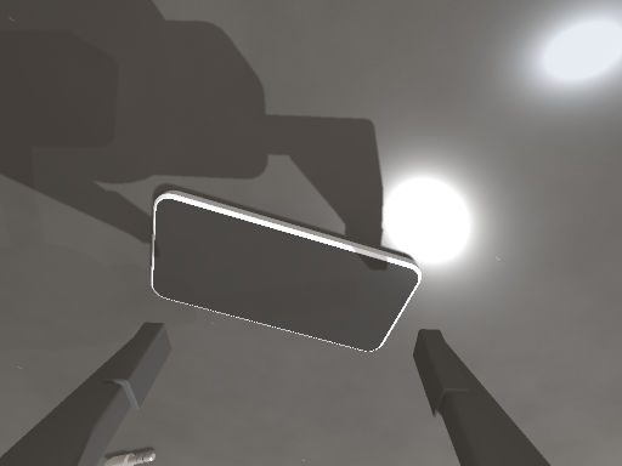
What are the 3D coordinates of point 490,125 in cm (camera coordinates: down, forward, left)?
(-4.7, 12.8, -7.9)

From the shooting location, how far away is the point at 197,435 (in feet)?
0.86

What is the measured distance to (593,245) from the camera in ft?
0.50

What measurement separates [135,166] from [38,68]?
0.05 meters

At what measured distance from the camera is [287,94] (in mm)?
128

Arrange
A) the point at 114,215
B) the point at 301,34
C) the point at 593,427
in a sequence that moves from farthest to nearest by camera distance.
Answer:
the point at 593,427 > the point at 114,215 > the point at 301,34

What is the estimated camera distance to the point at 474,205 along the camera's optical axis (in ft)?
0.48

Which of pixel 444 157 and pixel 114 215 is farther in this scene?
pixel 114 215

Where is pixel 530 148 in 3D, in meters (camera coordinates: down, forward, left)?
(-0.038, 0.132, -0.099)

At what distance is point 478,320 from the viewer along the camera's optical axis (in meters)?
0.18

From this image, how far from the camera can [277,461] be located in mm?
276

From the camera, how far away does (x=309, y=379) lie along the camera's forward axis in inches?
8.53

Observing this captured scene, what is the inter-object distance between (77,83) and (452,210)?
7.36 inches

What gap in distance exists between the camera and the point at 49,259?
18.0 cm

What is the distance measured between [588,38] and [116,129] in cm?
20.4

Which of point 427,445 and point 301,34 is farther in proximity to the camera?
point 427,445

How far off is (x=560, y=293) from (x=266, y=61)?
7.81 inches

